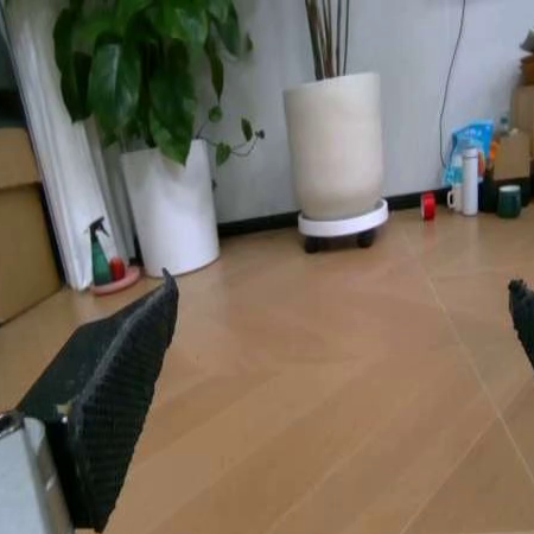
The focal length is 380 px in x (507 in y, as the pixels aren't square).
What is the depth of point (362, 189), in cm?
152.0
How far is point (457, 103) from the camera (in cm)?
189.5
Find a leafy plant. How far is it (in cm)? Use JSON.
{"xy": [129, 56], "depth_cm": 136.3}
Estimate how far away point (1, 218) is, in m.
1.499
